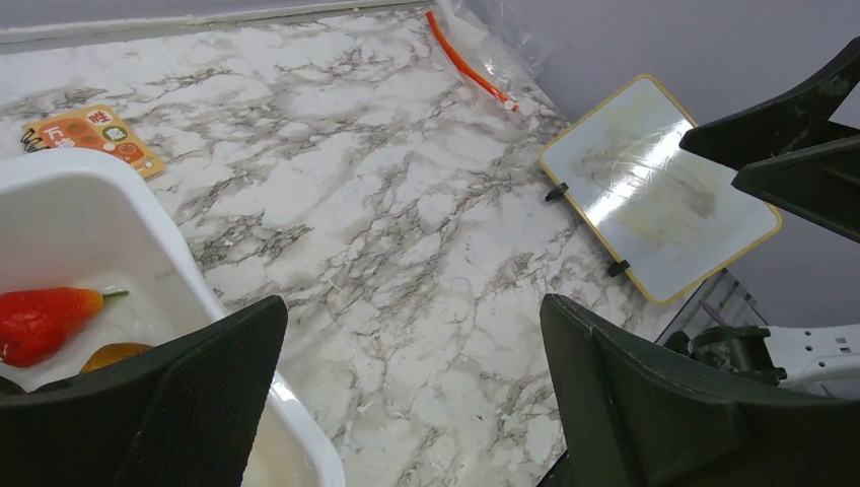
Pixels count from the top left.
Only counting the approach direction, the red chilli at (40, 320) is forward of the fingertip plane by 3.5 inches.
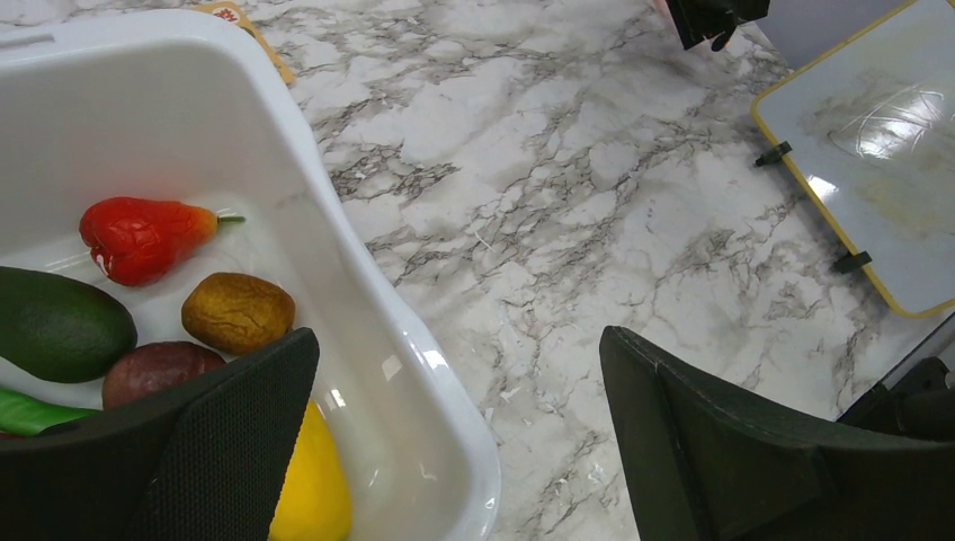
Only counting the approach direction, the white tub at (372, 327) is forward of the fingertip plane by 2.5 inches.
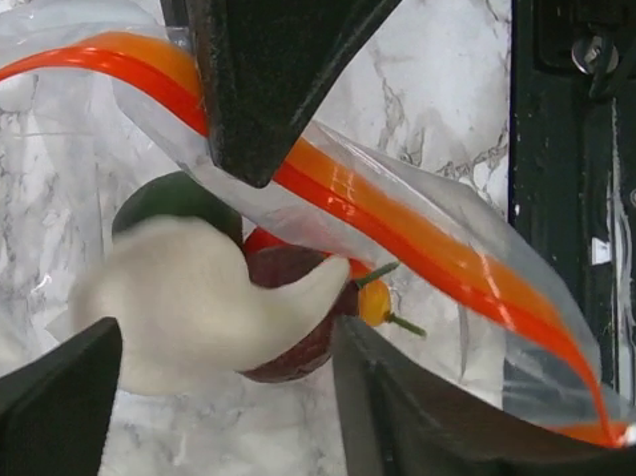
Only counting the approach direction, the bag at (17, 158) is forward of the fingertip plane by 7.7 inches.
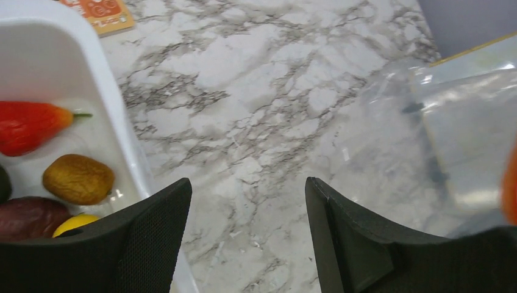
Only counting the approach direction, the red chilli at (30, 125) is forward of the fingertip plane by 4.5 inches.
